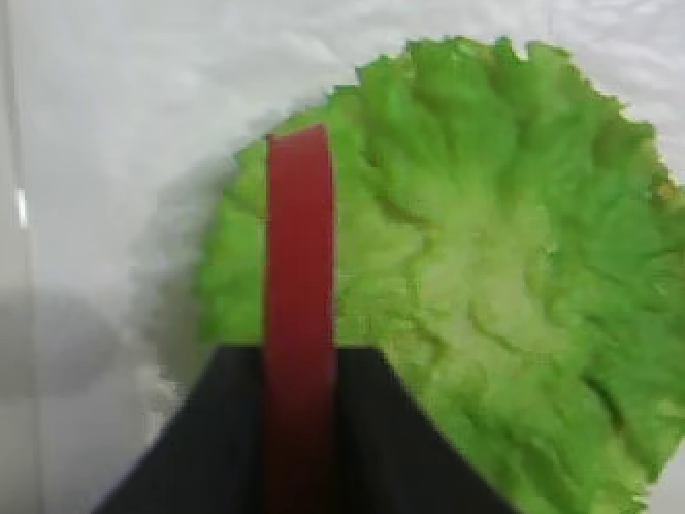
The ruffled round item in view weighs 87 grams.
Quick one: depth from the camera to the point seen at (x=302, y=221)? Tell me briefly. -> It's roughly 105 mm from the lens.
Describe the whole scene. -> A round, wrinkled green piece resembling lettuce lies on a shiny white surface, paler in its middle and jagged around its edge. A blurry red strip with a black base, likely part of the gripper, rises from the bottom of the view and covers some of it.
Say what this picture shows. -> A round, ruffled green item that looks like a lettuce leaf lies on a white surface, with a red and black gripper part in front of it.
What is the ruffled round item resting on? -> A white surface
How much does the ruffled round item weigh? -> 87 grams
